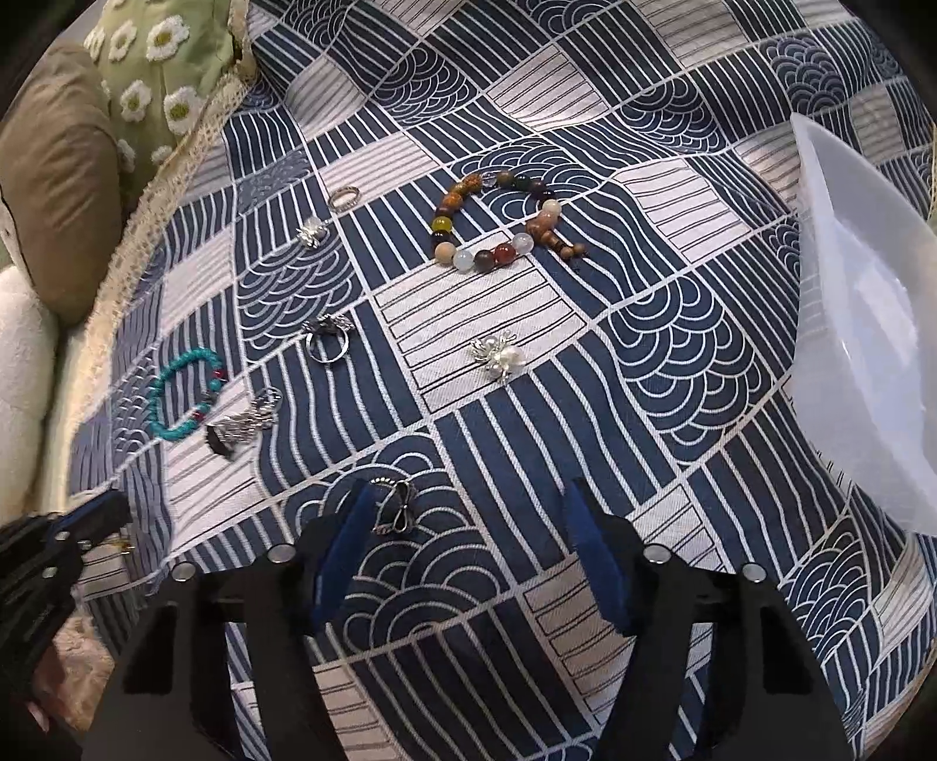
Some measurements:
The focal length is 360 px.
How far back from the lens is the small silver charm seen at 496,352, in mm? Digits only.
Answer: 145
